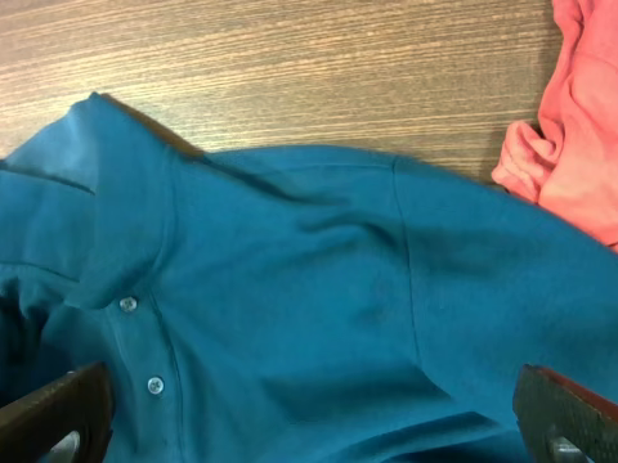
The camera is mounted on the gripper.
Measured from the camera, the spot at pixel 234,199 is 10.4 in away.
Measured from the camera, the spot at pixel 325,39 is 10.3 in away.
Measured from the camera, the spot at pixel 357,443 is 10.0 in away.
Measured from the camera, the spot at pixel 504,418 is 8.8 in away.
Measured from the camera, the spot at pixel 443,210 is 9.1 in away.
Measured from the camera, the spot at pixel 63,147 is 12.7 in away.
